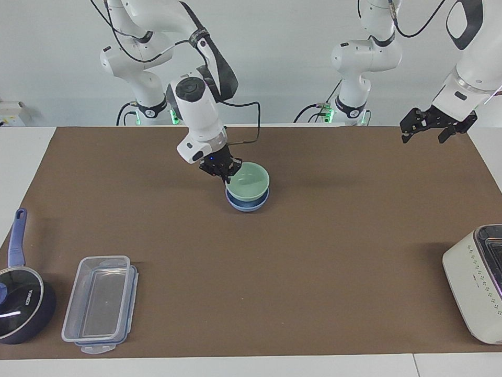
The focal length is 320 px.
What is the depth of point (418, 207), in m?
1.045
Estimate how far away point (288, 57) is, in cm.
170.3
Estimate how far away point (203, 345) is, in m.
0.797
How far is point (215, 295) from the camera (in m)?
0.867
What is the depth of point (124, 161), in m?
1.136
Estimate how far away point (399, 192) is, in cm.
107.5
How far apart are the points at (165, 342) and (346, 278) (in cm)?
50.9
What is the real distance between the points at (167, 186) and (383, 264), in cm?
71.5
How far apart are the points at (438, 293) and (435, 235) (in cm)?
18.6
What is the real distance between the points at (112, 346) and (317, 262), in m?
0.578
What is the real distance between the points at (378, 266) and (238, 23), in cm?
127.4
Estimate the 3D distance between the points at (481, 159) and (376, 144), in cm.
38.0
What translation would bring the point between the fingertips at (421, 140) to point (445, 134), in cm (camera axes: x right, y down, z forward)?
4.6, -1.0, -2.1
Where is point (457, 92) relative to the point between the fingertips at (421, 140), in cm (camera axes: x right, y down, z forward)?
-3.8, -5.8, -19.6
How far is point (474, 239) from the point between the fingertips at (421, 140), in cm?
28.1
